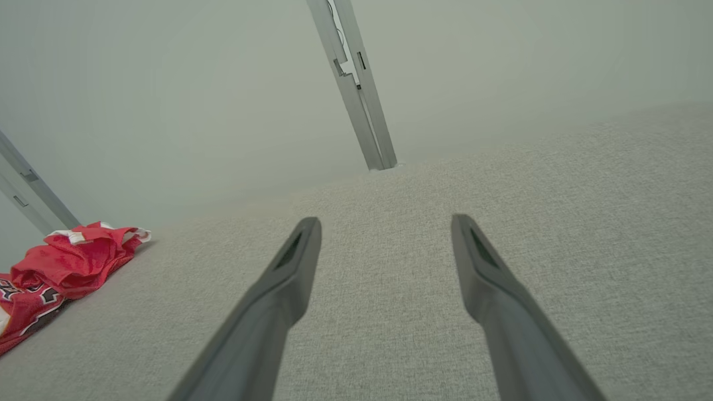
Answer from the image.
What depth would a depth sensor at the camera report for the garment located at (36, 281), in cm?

It's roughly 44.0 centimeters from the lens.

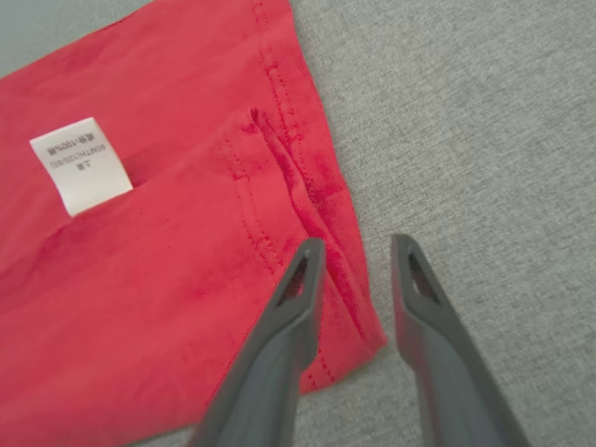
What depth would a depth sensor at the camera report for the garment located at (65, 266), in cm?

It's roughly 16.3 centimeters from the lens.

